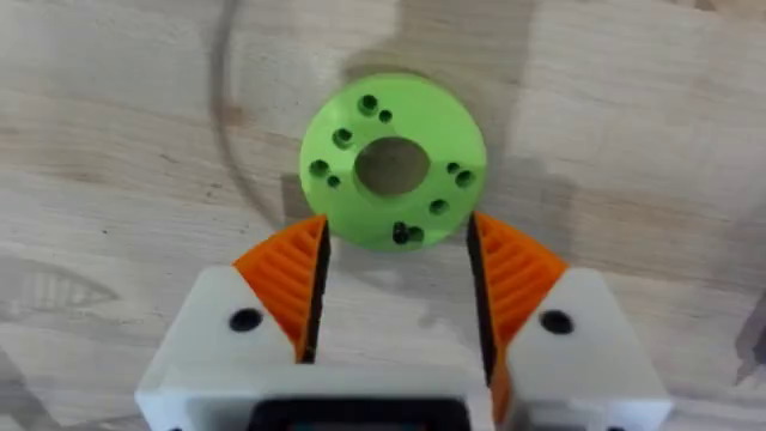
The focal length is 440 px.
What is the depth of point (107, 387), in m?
0.302
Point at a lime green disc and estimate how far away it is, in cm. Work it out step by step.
Pixel: (397, 196)
Endpoints: (330, 101), (456, 227)
Apparent size = sqrt((456 - 330)^2 + (227 - 101)^2) = 178 px
Physical size: about 8.6 cm
Distance from the camera = focal length * physical size / apparent size = 440 * 8.6 / 178 = 21.3 cm
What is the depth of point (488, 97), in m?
0.209
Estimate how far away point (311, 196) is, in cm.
21.3
